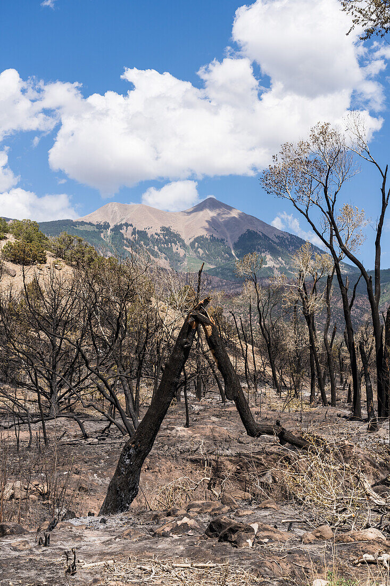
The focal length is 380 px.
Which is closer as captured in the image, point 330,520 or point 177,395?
point 330,520

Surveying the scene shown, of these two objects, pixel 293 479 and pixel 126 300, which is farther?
pixel 126 300

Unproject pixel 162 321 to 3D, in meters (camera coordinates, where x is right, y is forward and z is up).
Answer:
(-1.00, 11.66, -0.87)

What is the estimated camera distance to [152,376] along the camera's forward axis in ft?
40.8

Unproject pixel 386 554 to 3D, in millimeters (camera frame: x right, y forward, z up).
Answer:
(1429, 2867, -1952)

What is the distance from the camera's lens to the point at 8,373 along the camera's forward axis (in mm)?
10633

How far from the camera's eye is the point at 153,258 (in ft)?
62.0

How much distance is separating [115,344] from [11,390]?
26.3 feet

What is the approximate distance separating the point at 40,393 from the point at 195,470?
174 inches

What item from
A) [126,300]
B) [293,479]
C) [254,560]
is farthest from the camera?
[126,300]

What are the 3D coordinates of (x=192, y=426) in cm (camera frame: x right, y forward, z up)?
(-7, 1266, -442)

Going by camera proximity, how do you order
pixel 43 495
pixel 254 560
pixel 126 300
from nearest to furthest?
pixel 254 560 → pixel 43 495 → pixel 126 300

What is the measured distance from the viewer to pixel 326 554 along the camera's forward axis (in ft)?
9.93

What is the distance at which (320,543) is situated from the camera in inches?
130

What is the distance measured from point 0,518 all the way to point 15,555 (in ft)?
4.40

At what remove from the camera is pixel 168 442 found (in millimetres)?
10664

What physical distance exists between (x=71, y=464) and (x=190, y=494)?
3.36m

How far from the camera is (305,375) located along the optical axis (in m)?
43.2

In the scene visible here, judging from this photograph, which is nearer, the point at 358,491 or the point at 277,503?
the point at 358,491

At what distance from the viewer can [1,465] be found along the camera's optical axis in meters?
5.04

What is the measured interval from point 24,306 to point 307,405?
1426 cm

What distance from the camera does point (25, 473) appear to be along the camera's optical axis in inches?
272

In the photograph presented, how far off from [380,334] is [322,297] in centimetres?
656
